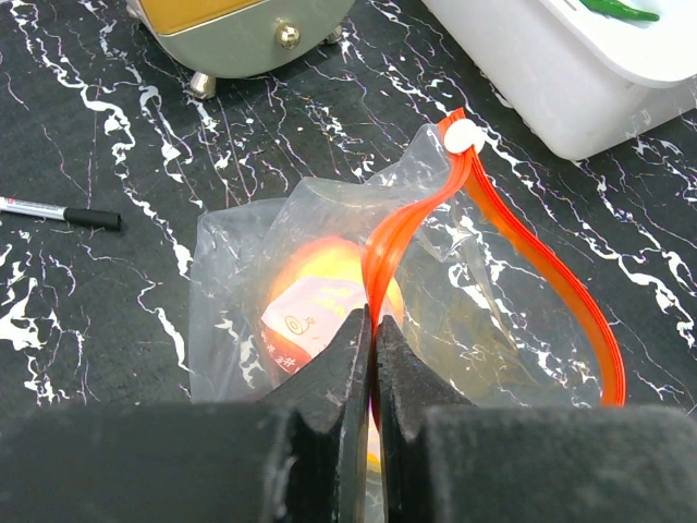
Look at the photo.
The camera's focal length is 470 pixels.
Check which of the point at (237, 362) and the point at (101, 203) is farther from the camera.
The point at (101, 203).
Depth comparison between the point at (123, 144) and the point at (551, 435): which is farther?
The point at (123, 144).
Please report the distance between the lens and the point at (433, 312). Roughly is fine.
38 centimetres.
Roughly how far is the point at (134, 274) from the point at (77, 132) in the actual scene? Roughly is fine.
16 centimetres.
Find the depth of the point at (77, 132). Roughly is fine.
44 centimetres.
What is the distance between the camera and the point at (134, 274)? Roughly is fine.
38 centimetres.
